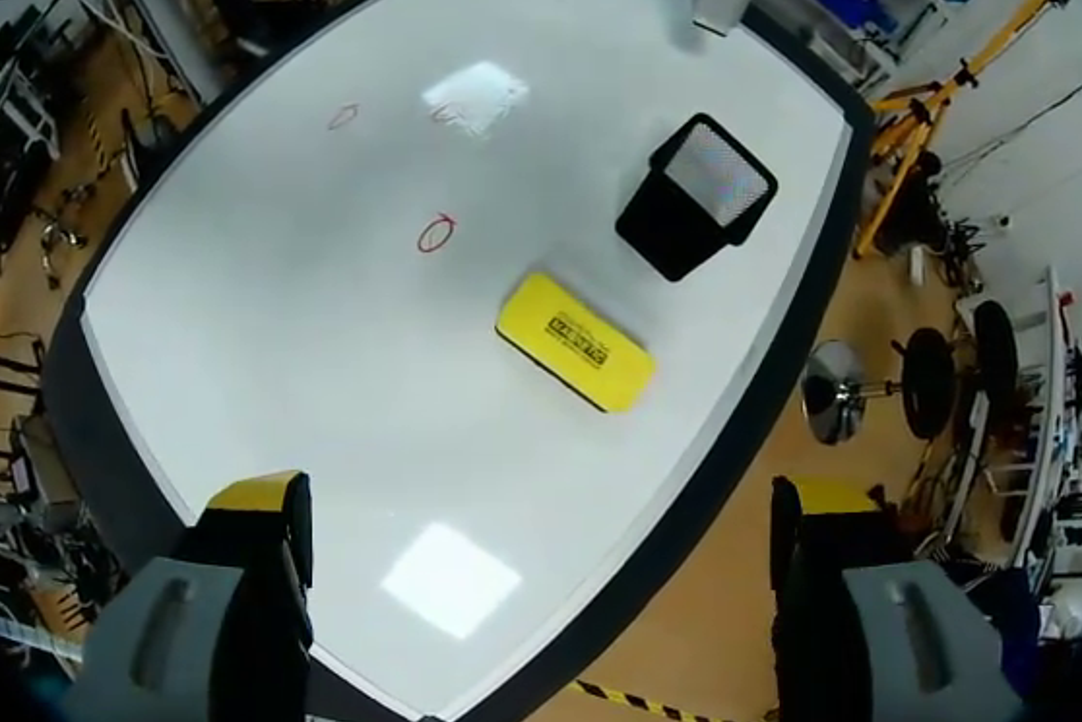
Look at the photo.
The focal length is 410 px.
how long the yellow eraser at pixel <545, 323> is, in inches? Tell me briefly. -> around 4.3 inches
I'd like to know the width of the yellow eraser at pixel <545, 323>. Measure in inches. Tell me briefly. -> 2.0 inches or so.
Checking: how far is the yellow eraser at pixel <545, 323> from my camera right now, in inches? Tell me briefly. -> Approximately 10.9 inches.
